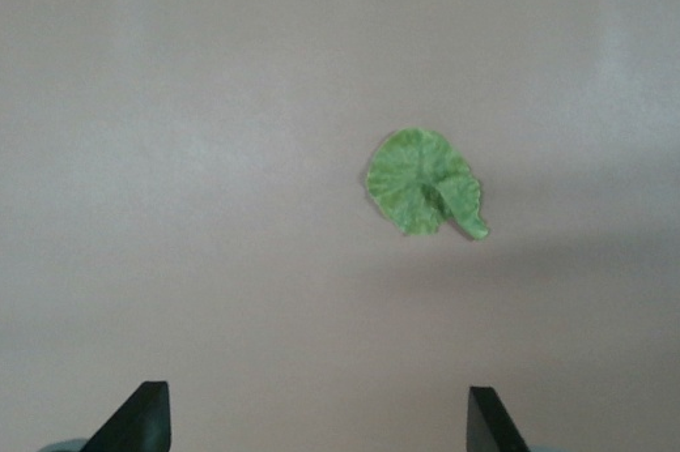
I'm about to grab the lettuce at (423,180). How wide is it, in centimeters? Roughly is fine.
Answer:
12 centimeters
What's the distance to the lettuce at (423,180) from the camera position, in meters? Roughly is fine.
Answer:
0.55 meters
